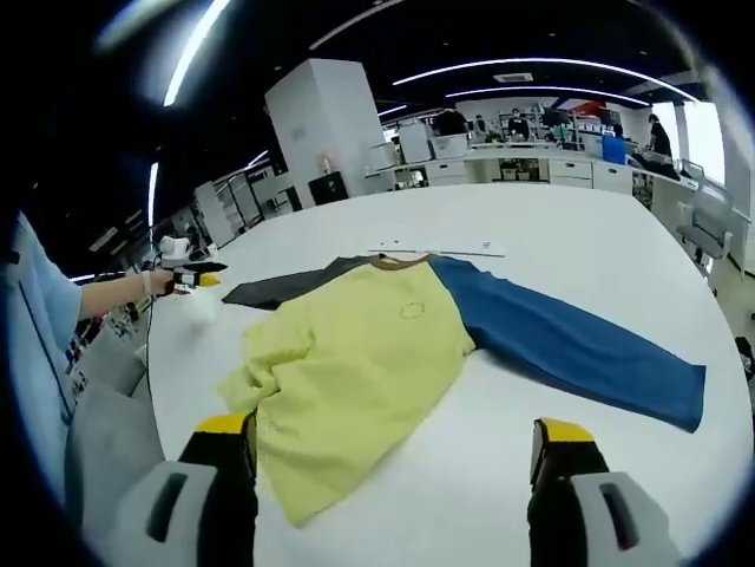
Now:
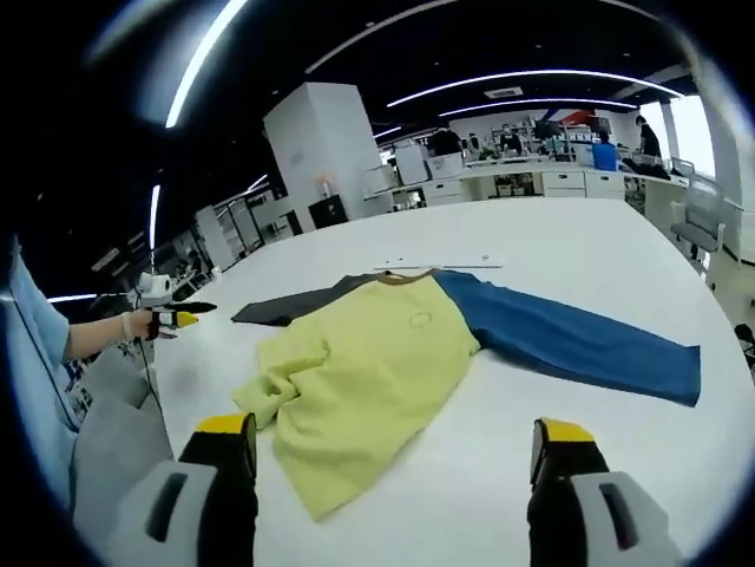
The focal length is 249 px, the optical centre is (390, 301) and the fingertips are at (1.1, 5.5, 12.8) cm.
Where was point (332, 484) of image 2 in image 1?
[311, 488]
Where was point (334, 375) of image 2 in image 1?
[317, 369]
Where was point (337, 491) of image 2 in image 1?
[316, 497]
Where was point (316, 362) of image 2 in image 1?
[302, 353]
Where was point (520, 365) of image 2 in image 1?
[517, 371]
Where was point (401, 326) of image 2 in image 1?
[392, 317]
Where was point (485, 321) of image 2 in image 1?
[482, 318]
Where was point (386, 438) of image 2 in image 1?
[368, 444]
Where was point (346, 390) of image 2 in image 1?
[329, 387]
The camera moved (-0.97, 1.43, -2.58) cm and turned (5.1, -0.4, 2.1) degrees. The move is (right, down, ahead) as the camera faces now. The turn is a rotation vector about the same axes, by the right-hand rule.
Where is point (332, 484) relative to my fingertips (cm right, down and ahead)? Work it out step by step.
In image 1: (311, 488)
Lens distortion: too large to triangulate
Depth ~ 17.3 cm
Right of the camera ~ -5.2 cm
Down from the camera ~ 16.2 cm
Offset = (right, down, depth) - fingertips = (-5.2, 16.2, 17.3) - (1.1, 5.5, 12.8) = (-6.3, 10.7, 4.5) cm
Between the fingers? no
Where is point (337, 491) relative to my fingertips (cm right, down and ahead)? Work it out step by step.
In image 1: (316, 497)
Lens distortion: too large to triangulate
Depth ~ 16.6 cm
Right of the camera ~ -4.6 cm
Down from the camera ~ 16.5 cm
Offset = (right, down, depth) - fingertips = (-4.6, 16.5, 16.6) - (1.1, 5.5, 12.8) = (-5.7, 11.0, 3.8) cm
Between the fingers? no
